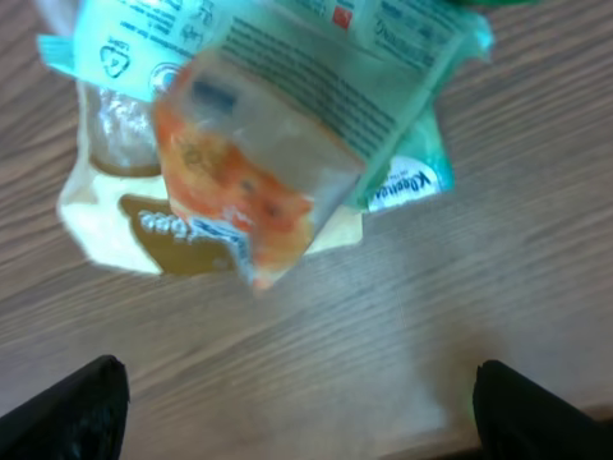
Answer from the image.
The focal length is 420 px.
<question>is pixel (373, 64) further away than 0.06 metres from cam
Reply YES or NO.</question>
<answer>YES</answer>
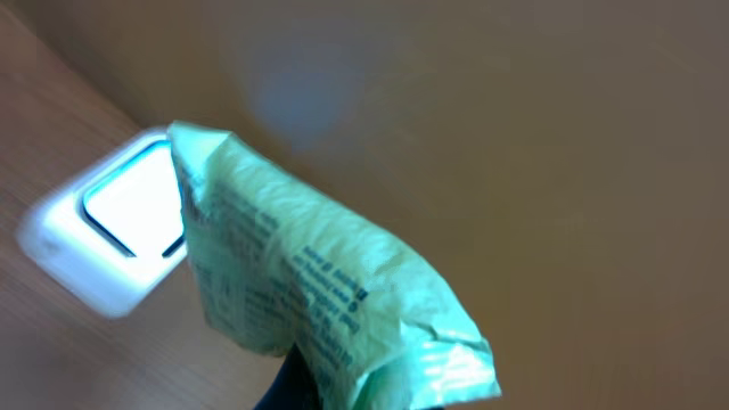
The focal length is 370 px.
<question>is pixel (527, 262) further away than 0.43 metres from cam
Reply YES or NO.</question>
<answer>NO</answer>
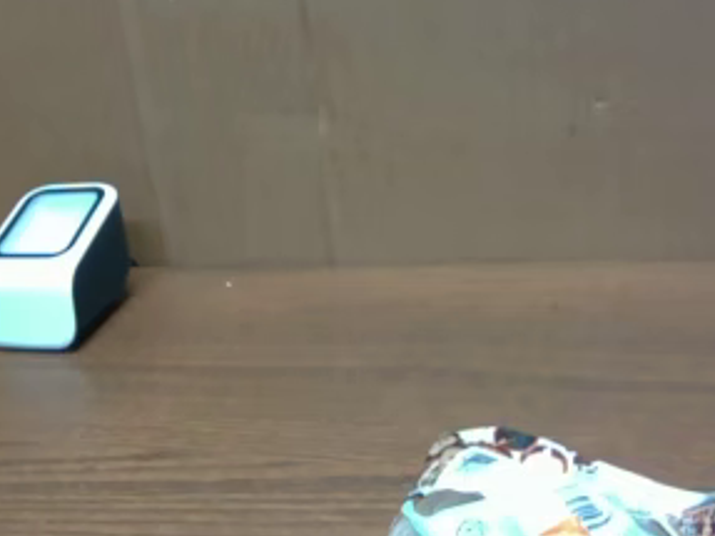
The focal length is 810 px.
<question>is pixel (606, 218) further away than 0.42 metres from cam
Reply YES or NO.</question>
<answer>YES</answer>
